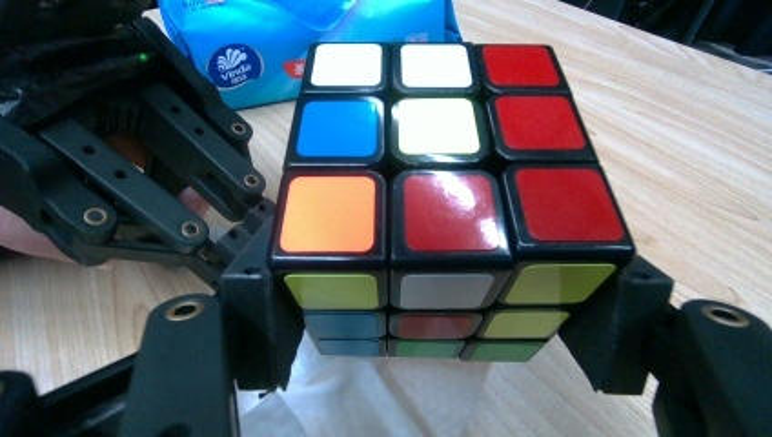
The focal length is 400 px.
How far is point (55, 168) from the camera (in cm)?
9.6
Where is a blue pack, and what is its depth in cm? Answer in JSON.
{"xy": [244, 39], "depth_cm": 24.7}
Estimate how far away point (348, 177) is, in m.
0.06
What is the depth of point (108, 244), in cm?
10.3
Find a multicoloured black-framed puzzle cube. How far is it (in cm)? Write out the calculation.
Position in the image: (452, 235)
Edges: (280, 200), (616, 203)
Span in the image = √((616 − 280)² + (203 − 200)²) = 336 px
True span ≈ 5.0 cm
Depth = focal length × true span ÷ span in the image = 400 × 5.0 ÷ 336 = 6.0 cm
